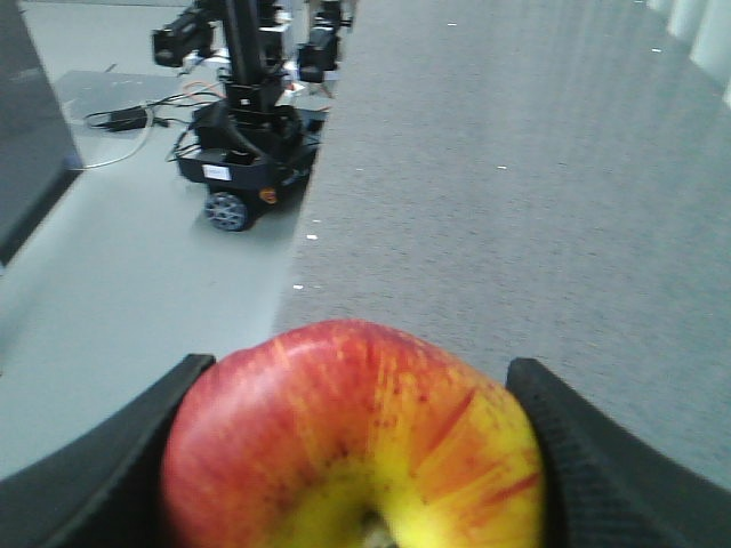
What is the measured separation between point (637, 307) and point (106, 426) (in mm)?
607

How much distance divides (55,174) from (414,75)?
66.30 inches

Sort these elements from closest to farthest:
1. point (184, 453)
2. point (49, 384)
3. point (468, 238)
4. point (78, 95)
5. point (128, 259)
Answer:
point (184, 453) < point (468, 238) < point (49, 384) < point (128, 259) < point (78, 95)

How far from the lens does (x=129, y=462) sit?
0.257 ft

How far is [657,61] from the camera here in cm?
105.8

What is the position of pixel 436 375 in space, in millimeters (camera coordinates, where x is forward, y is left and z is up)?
(94, -12, -20)

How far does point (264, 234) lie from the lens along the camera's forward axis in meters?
1.997

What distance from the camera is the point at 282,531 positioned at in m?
0.084

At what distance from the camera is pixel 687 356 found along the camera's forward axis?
21.71 inches

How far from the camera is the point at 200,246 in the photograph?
76.96 inches

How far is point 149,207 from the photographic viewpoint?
2.117 meters

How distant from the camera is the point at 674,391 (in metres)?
0.523

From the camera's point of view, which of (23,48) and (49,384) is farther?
(23,48)

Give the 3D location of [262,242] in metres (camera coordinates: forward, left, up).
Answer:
(1.961, 0.359, 0.040)

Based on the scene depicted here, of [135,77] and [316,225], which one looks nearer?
[316,225]

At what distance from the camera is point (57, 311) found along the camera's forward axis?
1.737 metres

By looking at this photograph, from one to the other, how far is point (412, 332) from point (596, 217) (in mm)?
307

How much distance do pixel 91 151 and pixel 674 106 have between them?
2236 millimetres

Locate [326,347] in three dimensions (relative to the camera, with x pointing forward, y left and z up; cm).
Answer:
(9.4, 0.7, -1.6)

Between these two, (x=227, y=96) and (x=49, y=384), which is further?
(x=227, y=96)

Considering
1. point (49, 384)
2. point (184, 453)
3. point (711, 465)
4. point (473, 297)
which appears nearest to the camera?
point (184, 453)

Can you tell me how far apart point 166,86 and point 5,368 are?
1745 millimetres

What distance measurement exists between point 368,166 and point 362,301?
0.268m
